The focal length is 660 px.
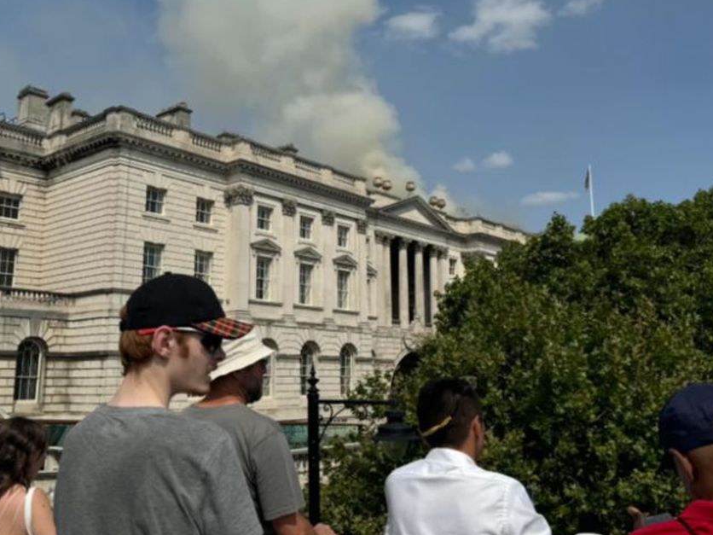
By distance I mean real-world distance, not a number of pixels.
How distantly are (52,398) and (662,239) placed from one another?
26971mm

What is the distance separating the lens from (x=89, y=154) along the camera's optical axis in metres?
33.2

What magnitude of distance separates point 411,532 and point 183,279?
5.41 ft

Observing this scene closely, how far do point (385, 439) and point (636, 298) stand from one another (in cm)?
1447

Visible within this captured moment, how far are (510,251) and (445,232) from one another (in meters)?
27.9

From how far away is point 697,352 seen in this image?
48.8 ft

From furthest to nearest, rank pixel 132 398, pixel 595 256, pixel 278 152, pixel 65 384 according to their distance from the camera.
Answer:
1. pixel 278 152
2. pixel 65 384
3. pixel 595 256
4. pixel 132 398

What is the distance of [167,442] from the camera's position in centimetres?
208

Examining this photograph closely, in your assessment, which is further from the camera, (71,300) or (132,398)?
(71,300)

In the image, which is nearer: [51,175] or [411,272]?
[51,175]

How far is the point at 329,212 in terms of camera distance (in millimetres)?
42223

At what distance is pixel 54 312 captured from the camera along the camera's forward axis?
31.5m

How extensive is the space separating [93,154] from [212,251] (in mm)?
7875

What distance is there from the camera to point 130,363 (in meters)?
2.42

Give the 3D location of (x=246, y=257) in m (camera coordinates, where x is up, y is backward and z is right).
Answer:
(0.56, -36.68, -6.06)

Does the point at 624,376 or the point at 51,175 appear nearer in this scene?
the point at 624,376

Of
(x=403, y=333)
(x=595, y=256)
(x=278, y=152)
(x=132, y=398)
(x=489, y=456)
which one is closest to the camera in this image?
(x=132, y=398)

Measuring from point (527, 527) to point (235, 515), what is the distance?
1392 millimetres

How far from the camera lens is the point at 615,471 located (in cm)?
1101

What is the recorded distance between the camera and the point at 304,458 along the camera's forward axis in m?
20.6

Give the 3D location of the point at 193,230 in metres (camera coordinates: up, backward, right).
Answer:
(1.96, -35.43, -8.73)

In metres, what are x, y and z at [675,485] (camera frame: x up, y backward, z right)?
(-3.64, -11.13, 5.31)

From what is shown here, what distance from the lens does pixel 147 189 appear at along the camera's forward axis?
33.7 metres
